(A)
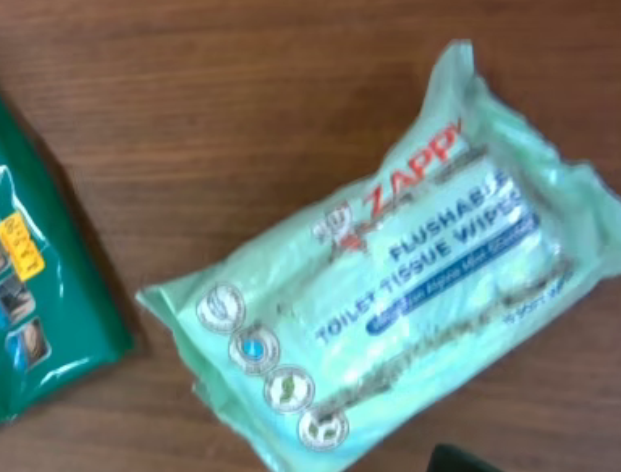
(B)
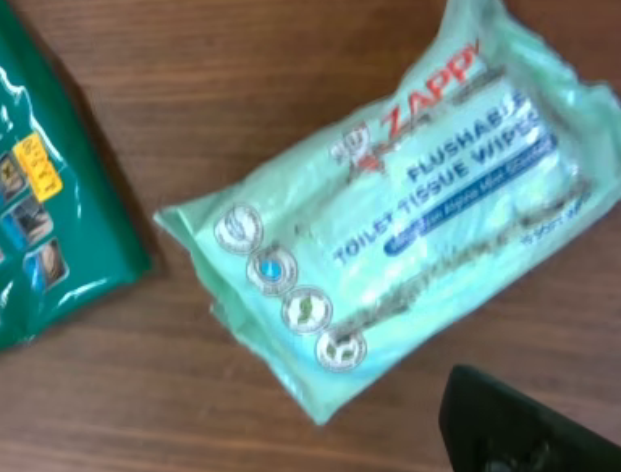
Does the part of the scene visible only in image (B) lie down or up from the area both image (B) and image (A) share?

down

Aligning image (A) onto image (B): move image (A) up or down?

up

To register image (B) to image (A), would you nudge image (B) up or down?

down

